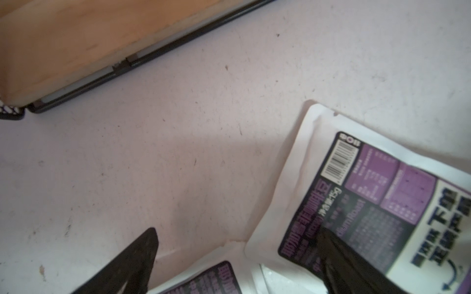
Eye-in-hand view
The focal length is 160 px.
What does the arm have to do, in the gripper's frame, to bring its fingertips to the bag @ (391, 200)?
right 86 millimeters, up 21 millimeters, forward 6 millimeters
